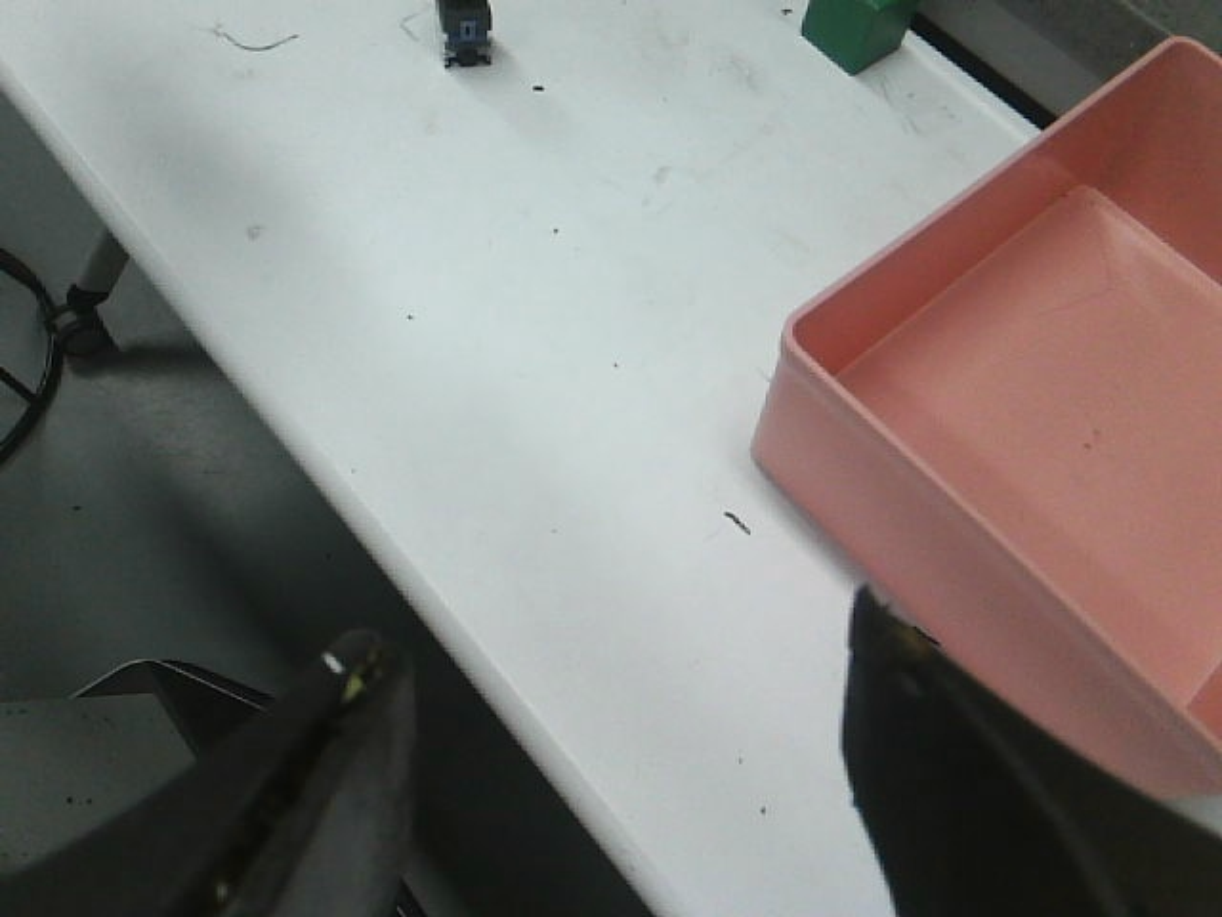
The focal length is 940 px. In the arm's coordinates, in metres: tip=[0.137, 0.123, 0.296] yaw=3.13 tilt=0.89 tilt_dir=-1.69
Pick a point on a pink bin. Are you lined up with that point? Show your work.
Pink bin: at (995, 405)
Spot straight below the gripper: (531, 893)
Gap right in the picture: about 0.229 m
Gap up in the picture: about 0.224 m
Picture right, in the arm's axes = (cos(yaw), sin(yaw)) = (cos(3.13), sin(3.13)) = (-1.000, 0.012)
Picture up, in the arm's axes = (-sin(yaw), cos(yaw)) = (-0.012, -1.000)
Move = gap right * picture right + gap up * picture up = 0.229 * (-1.000, 0.012) + 0.224 * (-0.012, -1.000) = (-0.232, -0.221) m
Goal = tip + move = (0.137, 0.123) + (-0.232, -0.221) = (-0.095, -0.098) m
Distance to move = sqrt((-0.232)^2 + (-0.221)^2) = 0.320 m
Lined up (within 0.02 m)? 0.320 >= 0.02, so no
